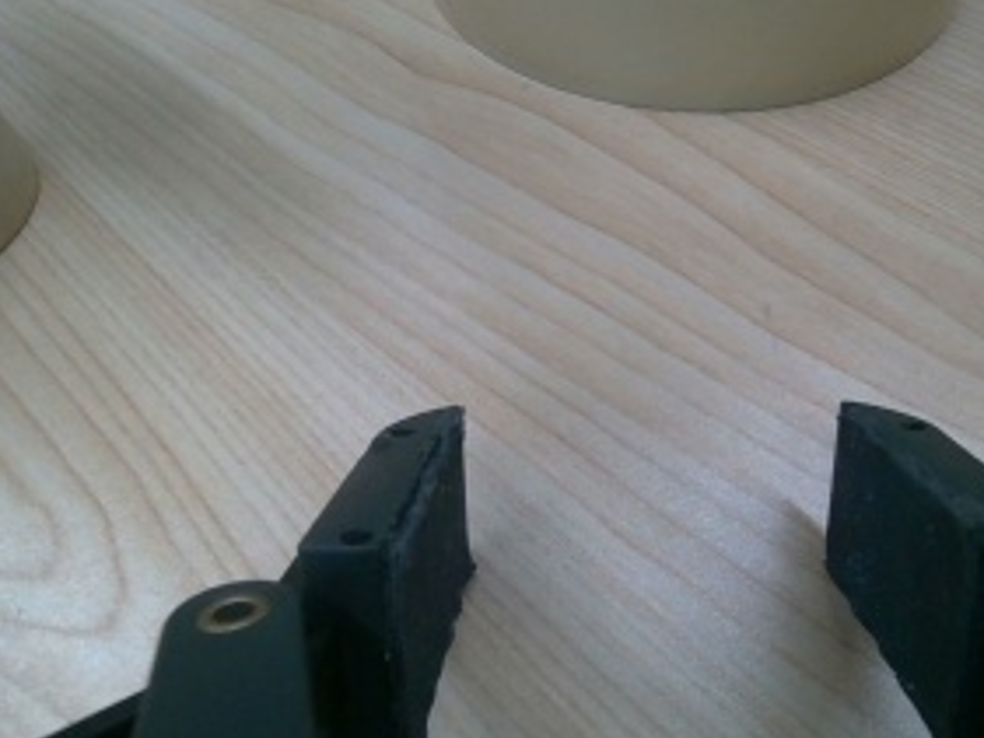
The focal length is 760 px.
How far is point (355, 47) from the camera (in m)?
0.170
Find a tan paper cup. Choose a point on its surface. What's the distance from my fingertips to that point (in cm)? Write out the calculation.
Where the fingertips would meet: at (647, 453), depth ≈ 11.2 cm
Tan paper cup: at (667, 50), depth ≈ 14.6 cm
Forward = object depth - fingertip depth = 14.6 - 11.2 = 3.4 cm
Right of the fingertips ≈ 0.7 cm
Down from the fingertips ≈ -7.6 cm
Distance = √(forward² + right² + down²) = √(3.4² + 0.7² + (-7.6)²) = 8.4 cm
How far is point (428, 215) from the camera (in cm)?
14.2
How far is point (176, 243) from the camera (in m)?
0.139
